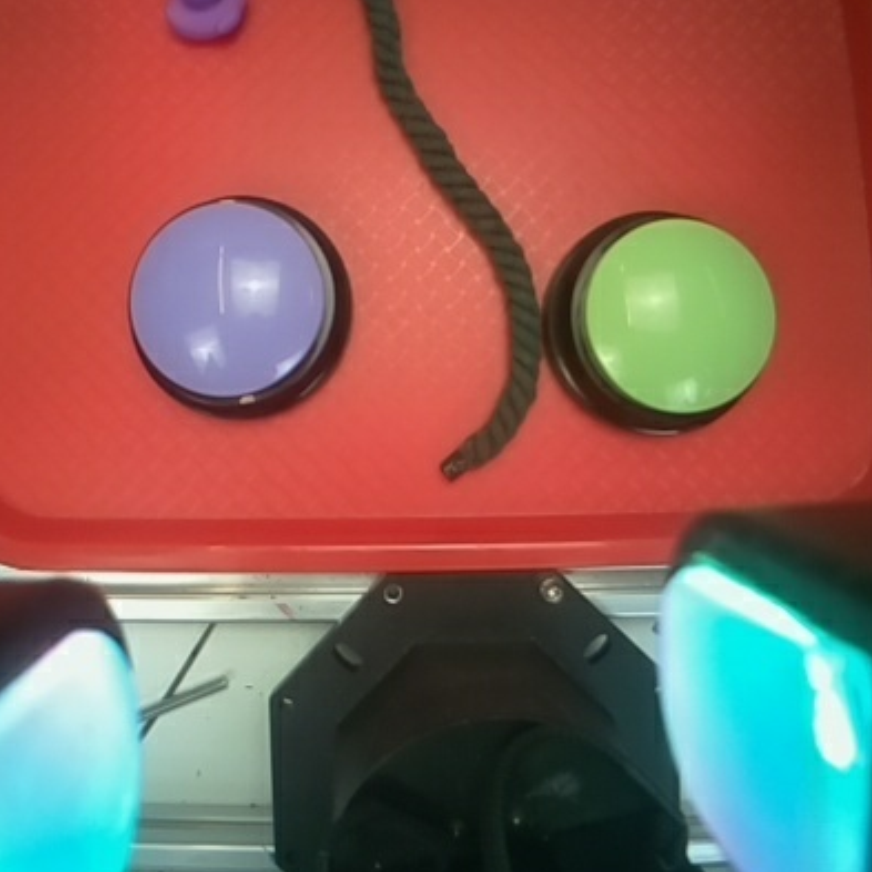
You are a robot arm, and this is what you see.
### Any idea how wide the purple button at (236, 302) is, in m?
About 0.081 m

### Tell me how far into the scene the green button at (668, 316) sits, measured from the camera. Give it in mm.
About 280 mm

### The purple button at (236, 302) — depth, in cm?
About 28.1 cm

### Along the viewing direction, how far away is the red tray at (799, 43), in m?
About 0.317 m

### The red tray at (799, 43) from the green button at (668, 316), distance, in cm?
About 15.1 cm

